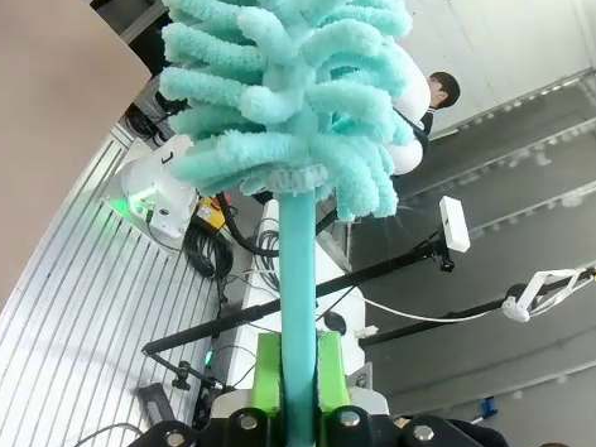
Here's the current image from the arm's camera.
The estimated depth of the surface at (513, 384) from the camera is 2333 millimeters.
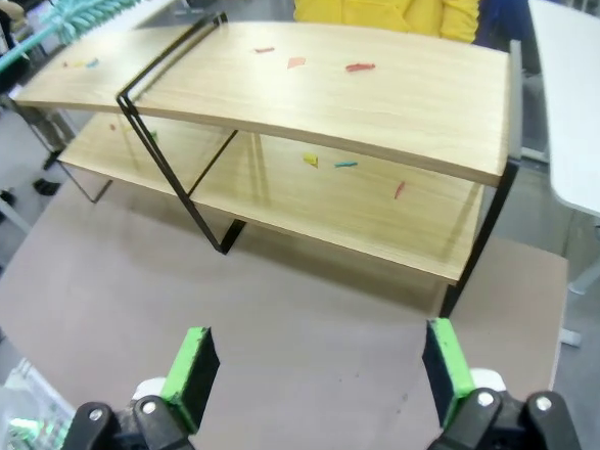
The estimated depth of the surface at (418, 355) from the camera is 509 millimeters.
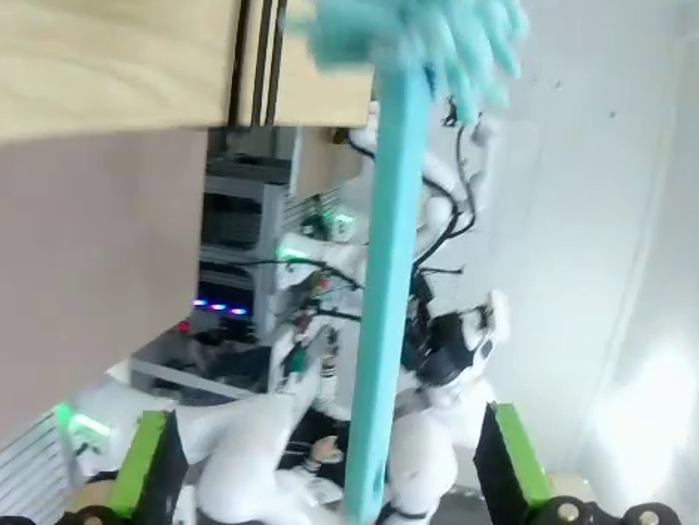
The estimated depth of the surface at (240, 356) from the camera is 2647 millimeters.
